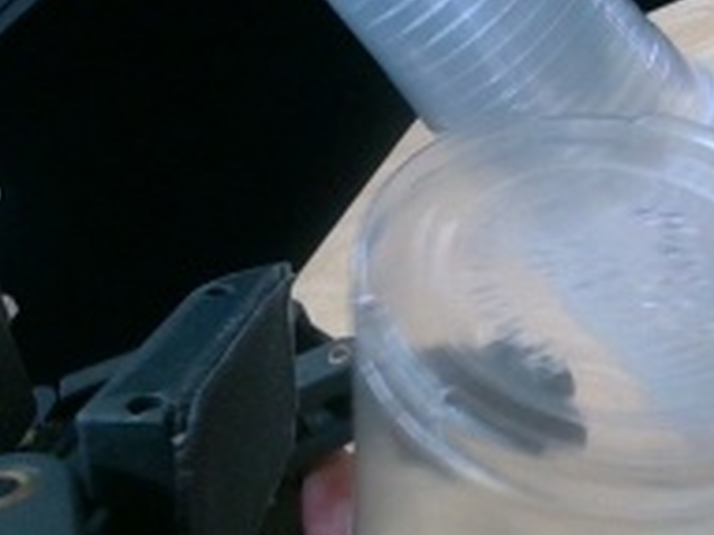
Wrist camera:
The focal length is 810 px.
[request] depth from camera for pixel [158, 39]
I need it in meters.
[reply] 1.057 meters.
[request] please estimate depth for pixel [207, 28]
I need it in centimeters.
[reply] 108.8 centimeters.
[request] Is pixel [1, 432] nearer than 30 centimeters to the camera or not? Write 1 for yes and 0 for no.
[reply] 1
